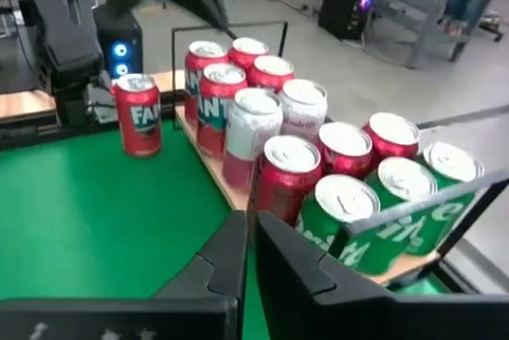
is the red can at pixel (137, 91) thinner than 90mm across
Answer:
yes
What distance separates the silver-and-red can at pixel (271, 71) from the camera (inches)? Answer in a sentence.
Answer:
The camera sees the silver-and-red can at pixel (271, 71) at a depth of 18.1in.
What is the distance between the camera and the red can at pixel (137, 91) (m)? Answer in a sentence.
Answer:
The depth of the red can at pixel (137, 91) is 0.483m.
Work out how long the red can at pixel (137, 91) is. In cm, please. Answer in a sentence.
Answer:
The actual length of the red can at pixel (137, 91) is close to 12.6cm.
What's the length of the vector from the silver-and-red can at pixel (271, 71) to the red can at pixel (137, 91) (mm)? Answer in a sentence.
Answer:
The direct distance between the silver-and-red can at pixel (271, 71) and the red can at pixel (137, 91) works out to 188mm.
